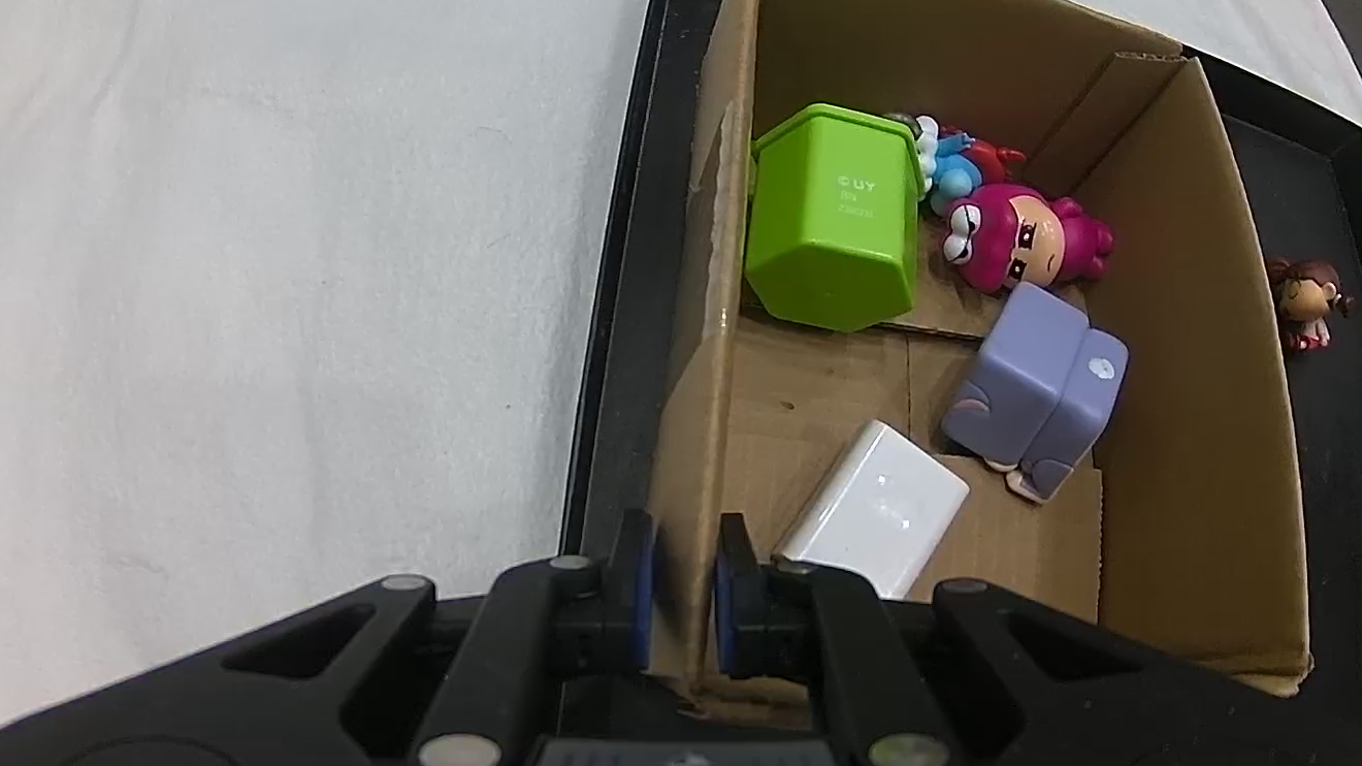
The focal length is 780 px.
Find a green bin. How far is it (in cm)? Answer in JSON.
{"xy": [835, 187], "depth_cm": 21.0}
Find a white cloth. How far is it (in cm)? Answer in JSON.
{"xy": [250, 65], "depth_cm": 29.3}
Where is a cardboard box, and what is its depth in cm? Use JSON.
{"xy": [1172, 541], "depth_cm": 19.1}
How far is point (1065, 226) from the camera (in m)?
0.238
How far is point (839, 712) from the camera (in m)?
0.066
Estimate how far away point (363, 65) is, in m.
0.297
